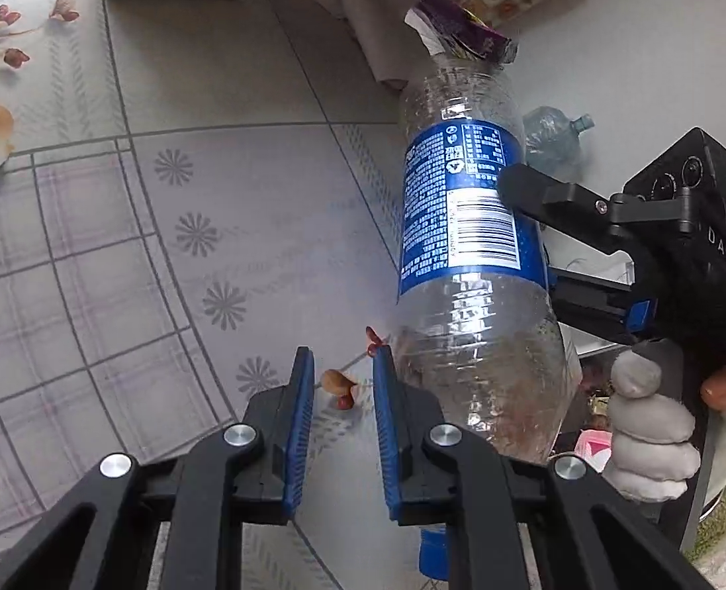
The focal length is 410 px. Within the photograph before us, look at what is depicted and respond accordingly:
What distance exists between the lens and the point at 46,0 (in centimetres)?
9.5

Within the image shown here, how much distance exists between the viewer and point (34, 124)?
9.3 centimetres

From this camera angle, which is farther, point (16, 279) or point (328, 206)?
point (328, 206)

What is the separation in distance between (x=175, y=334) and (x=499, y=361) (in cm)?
10.6

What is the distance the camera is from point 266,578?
10.9 cm

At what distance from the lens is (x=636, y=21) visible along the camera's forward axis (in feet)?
3.51

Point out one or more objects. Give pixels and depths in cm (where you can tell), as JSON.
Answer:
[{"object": "large water jug", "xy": [550, 136]}, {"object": "table", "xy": [79, 235], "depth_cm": 10.1}, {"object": "empty clear Pepsi bottle", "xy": [468, 262]}]

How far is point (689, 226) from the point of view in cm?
11.6

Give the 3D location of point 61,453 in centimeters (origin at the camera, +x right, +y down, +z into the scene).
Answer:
(-8.1, 4.5, 8.2)

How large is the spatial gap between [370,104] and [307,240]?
115mm

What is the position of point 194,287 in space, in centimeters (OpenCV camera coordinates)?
(-5.5, -0.2, 12.5)

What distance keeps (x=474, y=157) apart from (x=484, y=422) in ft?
0.36

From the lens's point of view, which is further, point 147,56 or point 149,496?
point 147,56

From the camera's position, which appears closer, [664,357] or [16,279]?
[16,279]

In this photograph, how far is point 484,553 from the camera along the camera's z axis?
0.163 feet

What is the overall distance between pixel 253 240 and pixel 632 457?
195mm

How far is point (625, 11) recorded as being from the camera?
107.3cm

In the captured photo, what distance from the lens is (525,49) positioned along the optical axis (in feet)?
4.57
